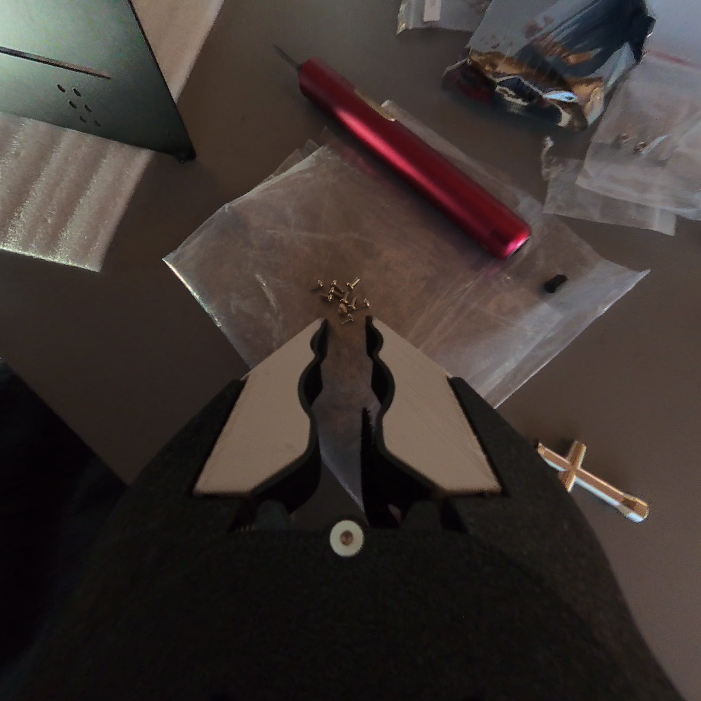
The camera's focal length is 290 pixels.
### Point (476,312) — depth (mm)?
Approx. 151 mm.

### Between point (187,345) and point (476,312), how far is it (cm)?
Approx. 15.5 cm.

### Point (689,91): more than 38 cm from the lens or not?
No.

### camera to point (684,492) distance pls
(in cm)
Approx. 12.7 cm.

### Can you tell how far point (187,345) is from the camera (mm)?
Approx. 161 mm.

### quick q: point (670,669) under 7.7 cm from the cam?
No.

